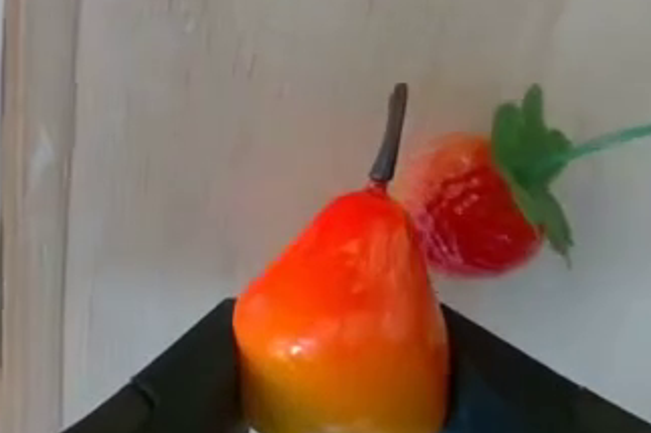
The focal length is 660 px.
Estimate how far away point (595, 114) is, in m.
0.113
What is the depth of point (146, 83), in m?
0.107
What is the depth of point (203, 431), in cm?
6.7
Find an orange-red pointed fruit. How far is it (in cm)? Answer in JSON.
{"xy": [338, 322], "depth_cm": 8.1}
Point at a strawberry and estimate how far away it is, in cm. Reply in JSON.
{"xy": [474, 189], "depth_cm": 9.4}
